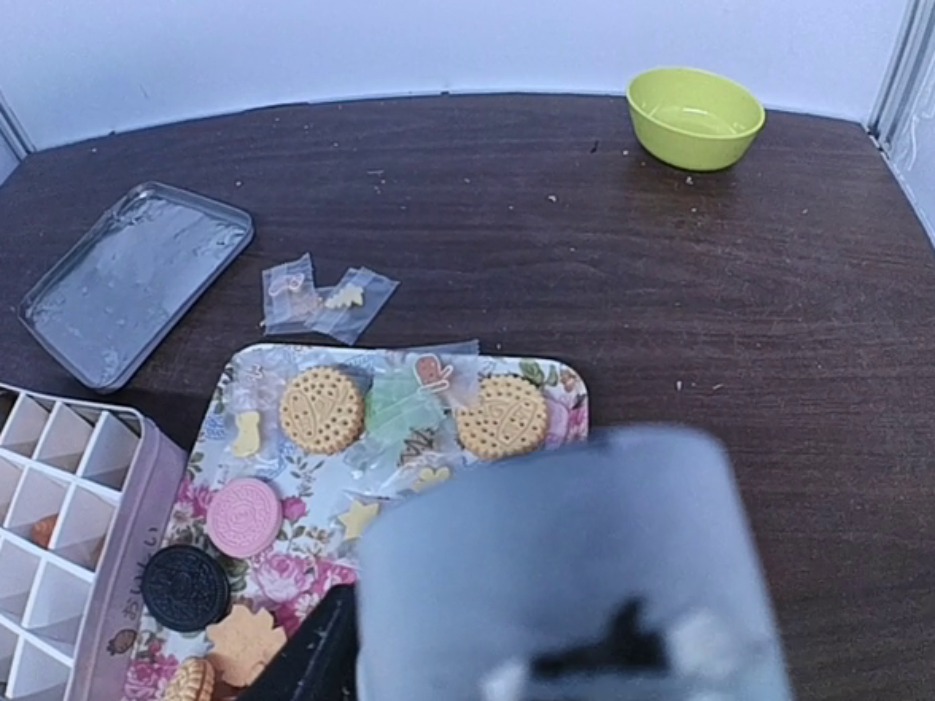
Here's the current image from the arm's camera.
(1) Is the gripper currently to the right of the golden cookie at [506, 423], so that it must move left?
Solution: Nope.
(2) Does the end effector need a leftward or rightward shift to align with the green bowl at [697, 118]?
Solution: right
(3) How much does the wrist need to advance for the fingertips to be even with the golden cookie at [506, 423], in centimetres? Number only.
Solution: 16.3
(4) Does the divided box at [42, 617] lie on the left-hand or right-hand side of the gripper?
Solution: left
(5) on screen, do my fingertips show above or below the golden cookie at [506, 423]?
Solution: Below.
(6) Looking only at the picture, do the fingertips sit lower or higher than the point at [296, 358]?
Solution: Lower.
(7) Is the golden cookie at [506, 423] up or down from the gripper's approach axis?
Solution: down
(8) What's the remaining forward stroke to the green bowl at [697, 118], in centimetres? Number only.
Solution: 38.8
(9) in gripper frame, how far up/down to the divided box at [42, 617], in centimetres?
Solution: down: 12.8
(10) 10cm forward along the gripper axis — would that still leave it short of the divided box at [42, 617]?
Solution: Nope.
